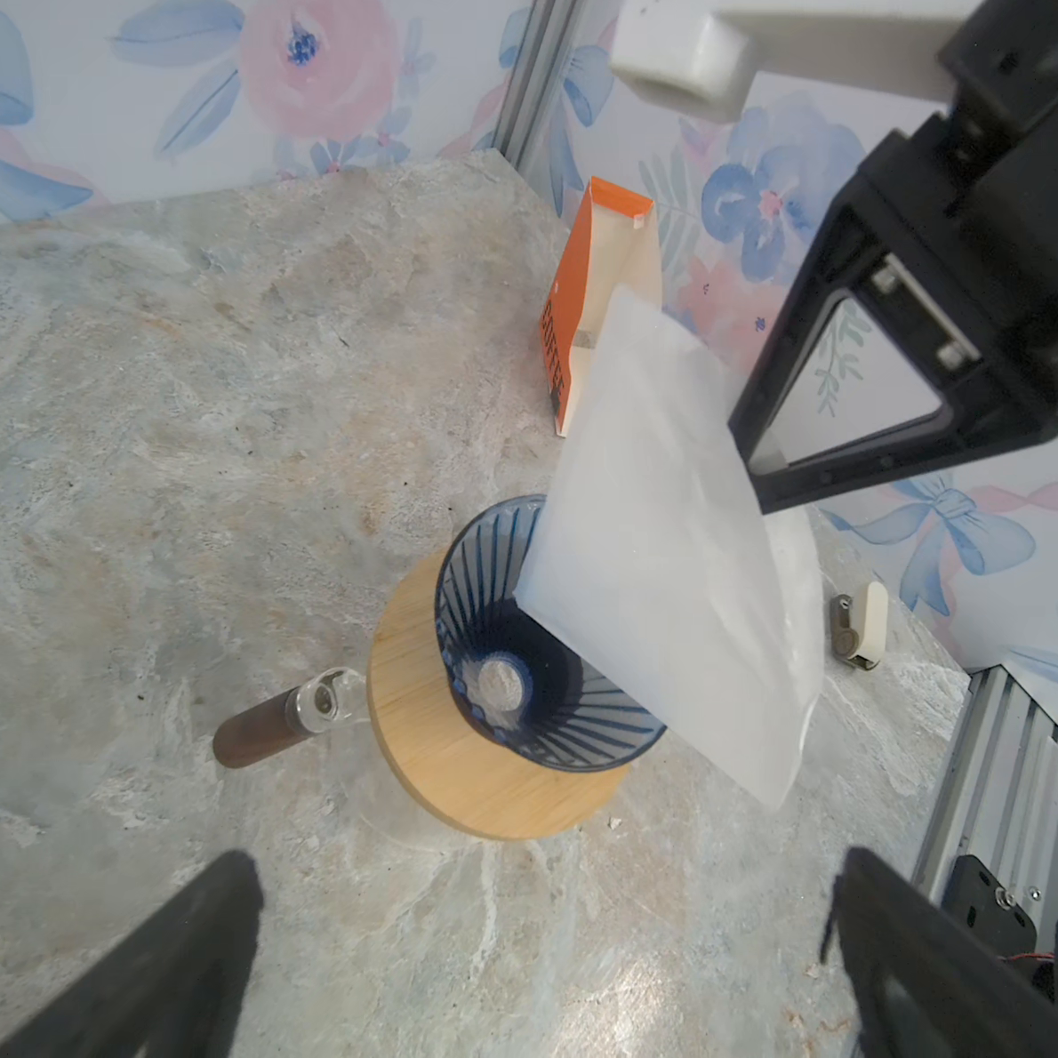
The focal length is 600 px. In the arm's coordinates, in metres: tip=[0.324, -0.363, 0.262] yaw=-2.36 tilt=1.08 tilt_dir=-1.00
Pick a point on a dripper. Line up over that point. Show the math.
Dripper: at (520, 674)
Going straight down, the gripper lands at: (352, 930)
Error right in the picture ~ 0.048 m
Error up in the picture ~ 0.092 m
Picture right, in the arm's axes = (cos(yaw), sin(yaw)) = (cos(-2.36), sin(-2.36)) = (-0.710, -0.704)
Picture up, in the arm's axes = (-sin(yaw), cos(yaw)) = (0.704, -0.710)
Move = error right * picture right + error up * picture up = 0.048 * (-0.710, -0.704) + 0.092 * (0.704, -0.710) = (0.031, -0.099) m
Target = tip + move = (0.324, -0.363) + (0.031, -0.099) = (0.355, -0.462) m
Length of the move = sqrt(0.031**2 + (-0.099)**2) = 0.104 m
Lined up already (within 0.02 m)? 0.104 >= 0.02, so no
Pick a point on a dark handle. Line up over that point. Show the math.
Dark handle: at (262, 734)
Going straight down, the gripper lands at: (352, 930)
Error right in the picture ~ -0.055 m
Error up in the picture ~ 0.063 m
Picture right, in the arm's axes = (cos(yaw), sin(yaw)) = (cos(-2.36), sin(-2.36)) = (-0.710, -0.704)
Picture up, in the arm's axes = (-sin(yaw), cos(yaw)) = (0.704, -0.710)
Move = error right * picture right + error up * picture up = -0.055 * (-0.710, -0.704) + 0.063 * (0.704, -0.710) = (0.083, -0.006) m
Target = tip + move = (0.324, -0.363) + (0.083, -0.006) = (0.407, -0.369) m
Length of the move = sqrt(0.083**2 + (-0.006)**2) = 0.083 m
Lined up already (within 0.02 m)? 0.083 >= 0.02, so no
